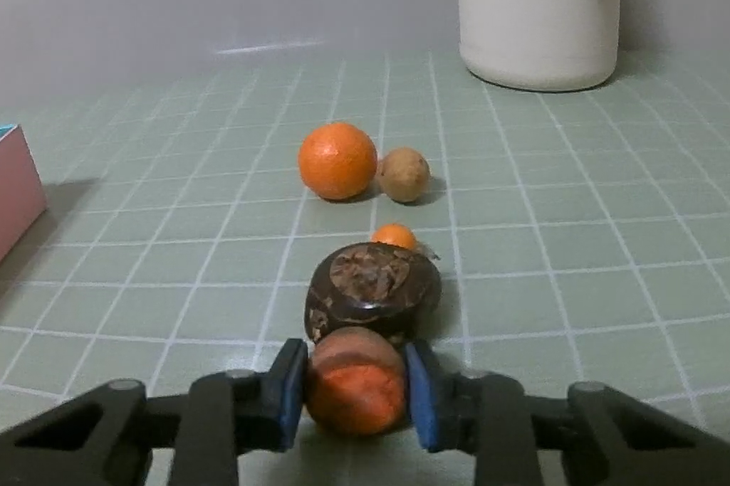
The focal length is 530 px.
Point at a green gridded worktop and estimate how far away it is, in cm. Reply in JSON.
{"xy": [655, 240], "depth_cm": 21.5}
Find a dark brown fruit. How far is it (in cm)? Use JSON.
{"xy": [374, 290], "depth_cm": 17.1}
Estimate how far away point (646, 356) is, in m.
0.16
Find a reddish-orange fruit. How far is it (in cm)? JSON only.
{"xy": [357, 390], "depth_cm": 12.8}
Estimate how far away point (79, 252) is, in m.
0.26
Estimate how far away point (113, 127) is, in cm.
41.8
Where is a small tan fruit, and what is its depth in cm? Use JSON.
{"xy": [404, 175], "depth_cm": 25.0}
